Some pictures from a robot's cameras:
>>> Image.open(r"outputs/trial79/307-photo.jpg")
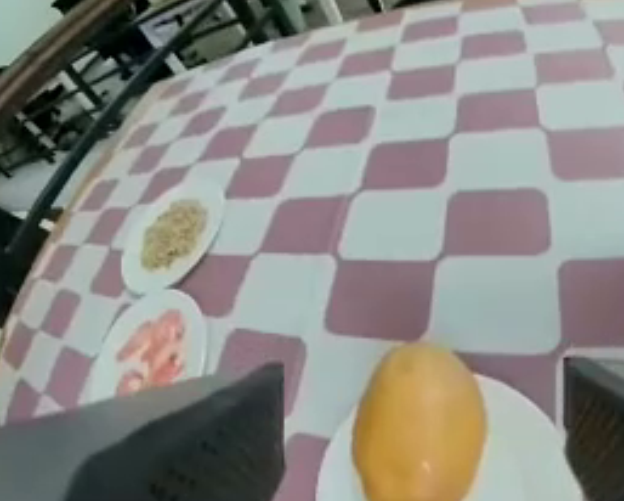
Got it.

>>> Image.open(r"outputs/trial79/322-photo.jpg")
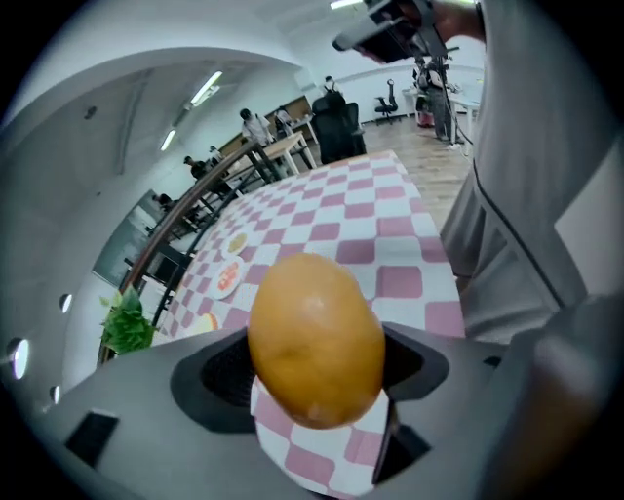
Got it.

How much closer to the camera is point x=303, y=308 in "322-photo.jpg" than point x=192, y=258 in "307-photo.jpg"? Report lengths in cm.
33.2 cm.
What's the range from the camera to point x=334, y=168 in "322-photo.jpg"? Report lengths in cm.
59.9 cm.
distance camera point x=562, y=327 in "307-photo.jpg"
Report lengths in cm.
20.4 cm.
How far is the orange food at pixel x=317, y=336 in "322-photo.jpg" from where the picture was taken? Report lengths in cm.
6.5 cm.
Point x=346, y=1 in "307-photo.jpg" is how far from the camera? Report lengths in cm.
275.1 cm.
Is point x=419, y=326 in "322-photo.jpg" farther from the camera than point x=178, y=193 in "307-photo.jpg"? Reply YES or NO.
NO.
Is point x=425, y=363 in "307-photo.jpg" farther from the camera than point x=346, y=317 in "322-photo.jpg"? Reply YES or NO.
YES.
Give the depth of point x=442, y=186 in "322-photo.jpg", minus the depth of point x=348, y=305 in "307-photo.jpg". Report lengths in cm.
91.3 cm.
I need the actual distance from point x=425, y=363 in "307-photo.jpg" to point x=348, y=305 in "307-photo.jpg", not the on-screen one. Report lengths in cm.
10.7 cm.
